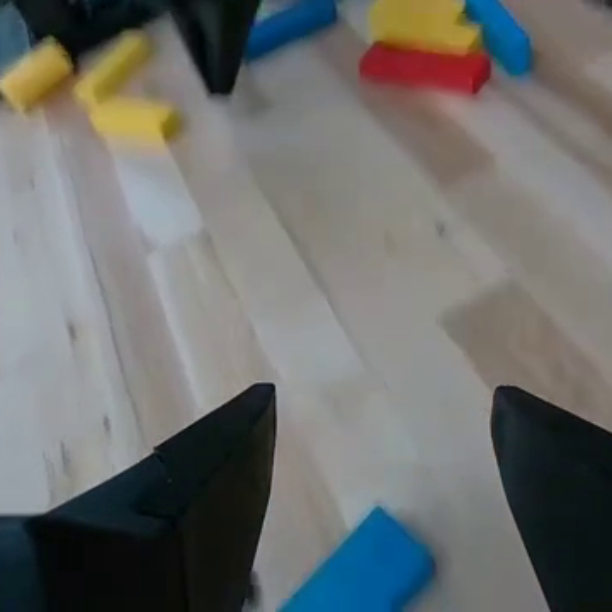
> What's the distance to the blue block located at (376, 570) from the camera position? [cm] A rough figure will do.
20
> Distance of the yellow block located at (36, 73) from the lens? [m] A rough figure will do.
0.49
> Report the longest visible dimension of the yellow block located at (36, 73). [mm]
67
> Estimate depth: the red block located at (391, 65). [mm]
391
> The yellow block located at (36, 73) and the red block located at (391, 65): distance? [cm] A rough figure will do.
33
